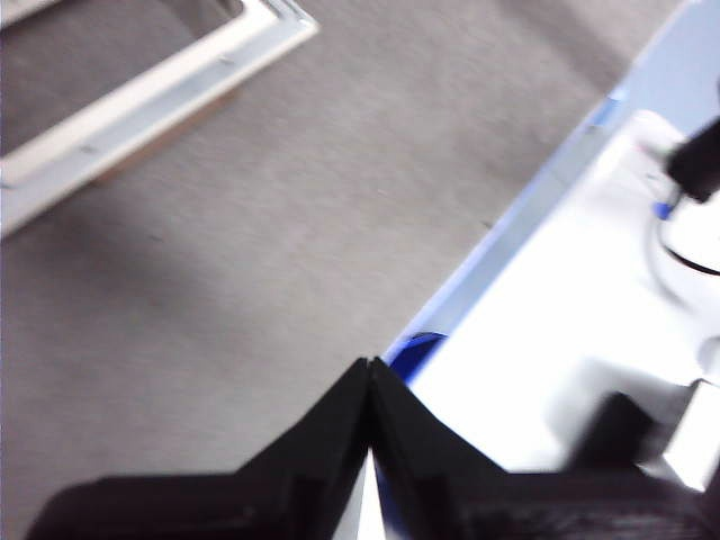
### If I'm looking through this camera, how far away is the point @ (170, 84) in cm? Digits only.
37.4

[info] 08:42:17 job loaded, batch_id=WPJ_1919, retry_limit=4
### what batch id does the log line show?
WPJ_1919

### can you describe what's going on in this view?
a black gripper reaches in from the bottom over a plain grey surface. on the right there's a white area with a pale bluish edge, holding some dark items, a thin dark cable and a bit of blue. part of a whitish frame shows in the upper left.

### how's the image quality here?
it's fairly blurry, and the white area on the right looks overexposed.

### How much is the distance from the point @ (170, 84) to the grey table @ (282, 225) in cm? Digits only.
13.0

